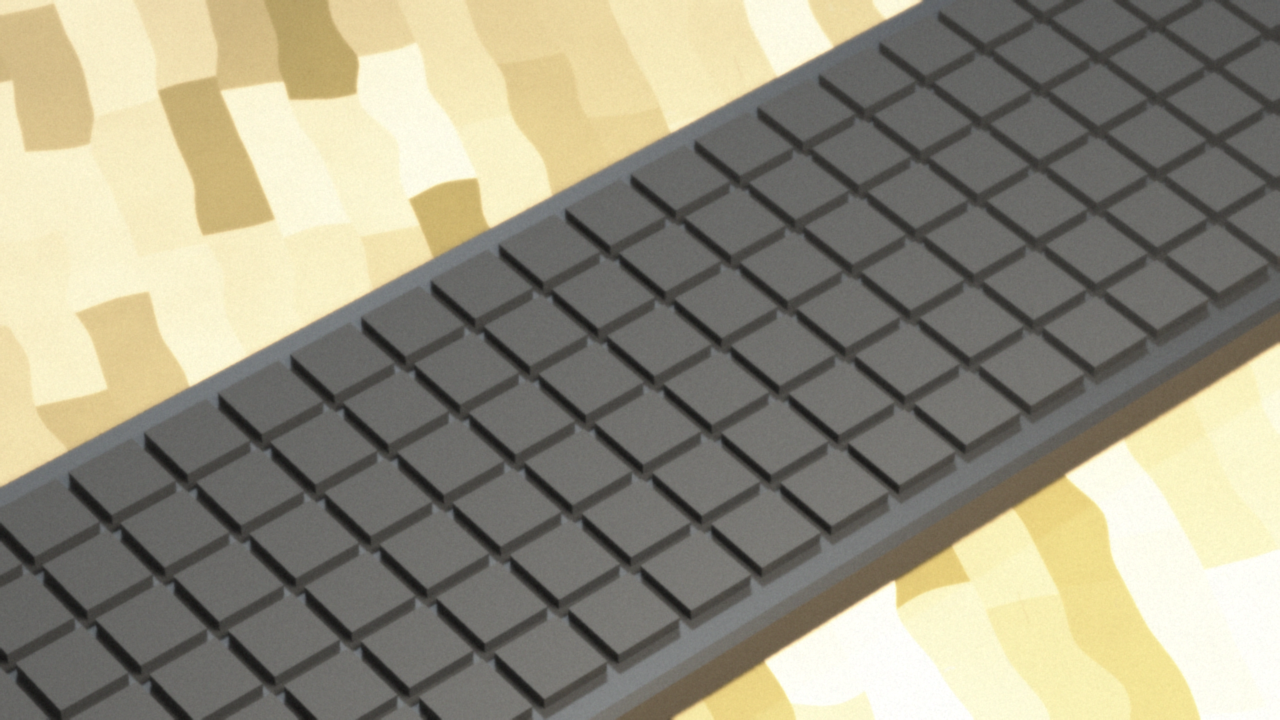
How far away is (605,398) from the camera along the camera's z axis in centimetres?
85.5

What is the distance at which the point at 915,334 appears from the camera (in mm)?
871

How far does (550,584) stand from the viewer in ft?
2.675

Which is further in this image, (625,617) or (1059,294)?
(1059,294)

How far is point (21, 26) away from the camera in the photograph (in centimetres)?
96.8

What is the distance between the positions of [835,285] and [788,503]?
0.068 metres

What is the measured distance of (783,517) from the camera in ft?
2.724

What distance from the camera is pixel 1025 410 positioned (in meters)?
0.858

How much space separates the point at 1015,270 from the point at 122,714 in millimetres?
228

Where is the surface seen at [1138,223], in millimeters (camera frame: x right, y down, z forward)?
(112, -31, 899)

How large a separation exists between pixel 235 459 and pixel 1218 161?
238 millimetres

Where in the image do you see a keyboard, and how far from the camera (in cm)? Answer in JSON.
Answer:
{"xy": [681, 389], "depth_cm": 85.7}

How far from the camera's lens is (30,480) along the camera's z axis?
83.8 cm

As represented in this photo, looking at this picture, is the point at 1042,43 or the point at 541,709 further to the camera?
the point at 1042,43

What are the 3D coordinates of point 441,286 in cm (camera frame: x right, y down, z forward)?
(-4.3, -1.6, 87.9)

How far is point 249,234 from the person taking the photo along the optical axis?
3.003 ft

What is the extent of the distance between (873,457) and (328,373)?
0.118 m

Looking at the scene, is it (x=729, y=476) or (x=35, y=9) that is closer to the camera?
(x=729, y=476)
